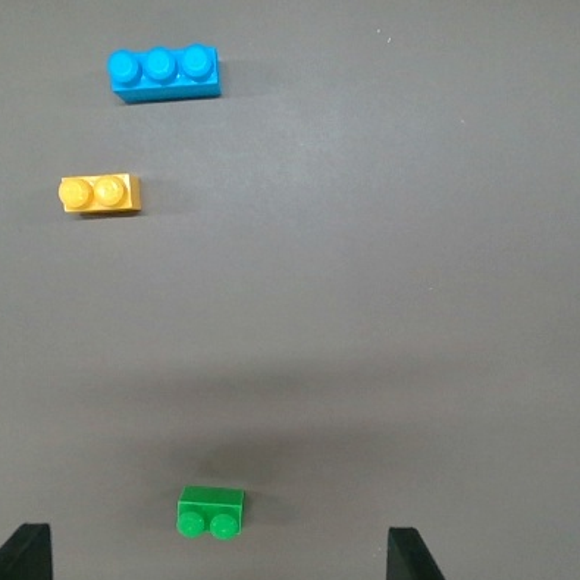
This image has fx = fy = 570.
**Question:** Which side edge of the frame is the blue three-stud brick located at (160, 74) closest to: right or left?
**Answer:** Left

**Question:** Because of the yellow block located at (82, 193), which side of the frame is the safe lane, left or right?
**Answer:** Right

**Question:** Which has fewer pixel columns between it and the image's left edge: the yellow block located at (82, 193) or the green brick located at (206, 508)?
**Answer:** The yellow block

